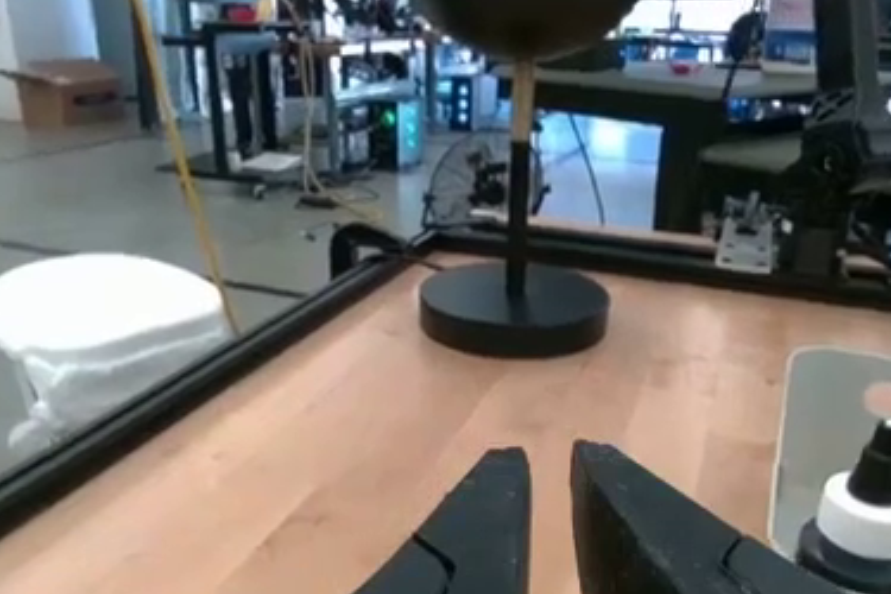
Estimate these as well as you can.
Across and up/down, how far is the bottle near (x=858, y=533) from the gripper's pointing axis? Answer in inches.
Shift 4in to the right and 3in down.
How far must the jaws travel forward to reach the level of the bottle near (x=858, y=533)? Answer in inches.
Something like 4in.
